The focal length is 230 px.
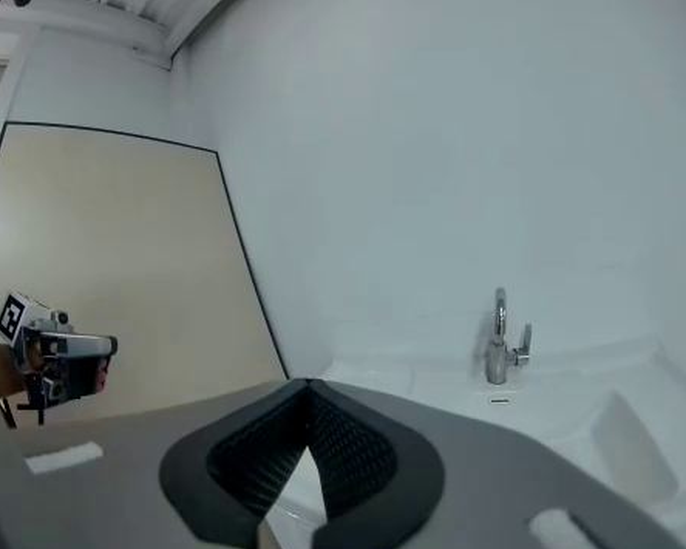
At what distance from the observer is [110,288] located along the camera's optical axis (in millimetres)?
483

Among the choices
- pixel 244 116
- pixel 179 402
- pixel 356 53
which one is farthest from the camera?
pixel 244 116

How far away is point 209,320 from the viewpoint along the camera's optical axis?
73.0cm

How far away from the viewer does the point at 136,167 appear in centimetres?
63.4

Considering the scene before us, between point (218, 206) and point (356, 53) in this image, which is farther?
point (218, 206)

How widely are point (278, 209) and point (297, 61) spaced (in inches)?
24.58

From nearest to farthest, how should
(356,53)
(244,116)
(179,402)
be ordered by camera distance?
(179,402), (356,53), (244,116)

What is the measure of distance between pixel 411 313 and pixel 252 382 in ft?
2.011

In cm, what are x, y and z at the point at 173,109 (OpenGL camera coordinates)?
(-106.0, 107.2, -106.2)

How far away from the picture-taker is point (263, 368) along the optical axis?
84.5 cm

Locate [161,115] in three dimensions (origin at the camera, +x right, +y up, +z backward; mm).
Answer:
(-1145, 1035, -1046)

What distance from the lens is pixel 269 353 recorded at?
89.9 cm

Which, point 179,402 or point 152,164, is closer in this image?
point 179,402

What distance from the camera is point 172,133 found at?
44.49 inches

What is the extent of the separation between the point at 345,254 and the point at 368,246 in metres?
0.083

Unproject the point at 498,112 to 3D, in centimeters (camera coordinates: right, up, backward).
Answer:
(43.5, 43.0, -50.5)

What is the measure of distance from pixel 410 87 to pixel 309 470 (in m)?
1.004

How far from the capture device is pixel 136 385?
1.527 ft

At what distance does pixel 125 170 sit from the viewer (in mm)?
596

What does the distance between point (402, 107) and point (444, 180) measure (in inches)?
10.18

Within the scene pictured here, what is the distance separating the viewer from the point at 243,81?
0.841m

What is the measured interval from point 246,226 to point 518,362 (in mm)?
1065
